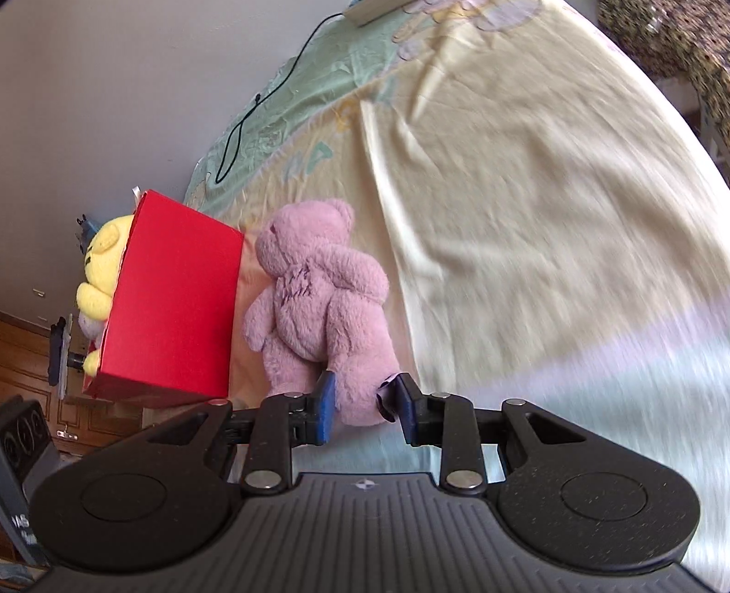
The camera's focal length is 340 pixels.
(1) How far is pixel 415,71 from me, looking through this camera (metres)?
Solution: 0.24
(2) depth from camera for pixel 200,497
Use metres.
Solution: 0.05
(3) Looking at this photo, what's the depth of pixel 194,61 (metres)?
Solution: 0.47
